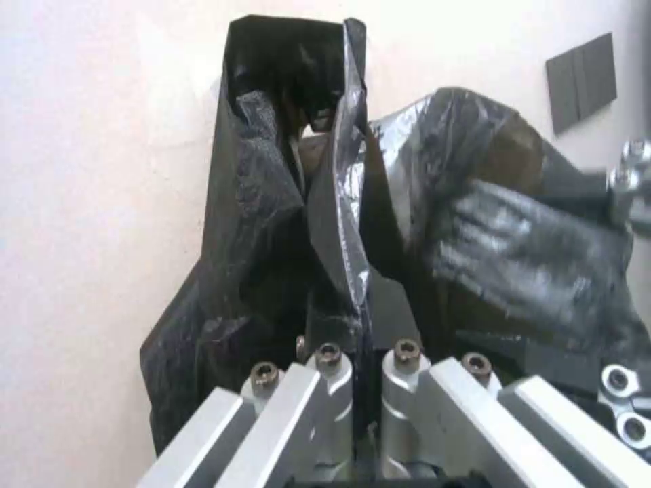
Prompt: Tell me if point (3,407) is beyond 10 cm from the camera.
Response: yes

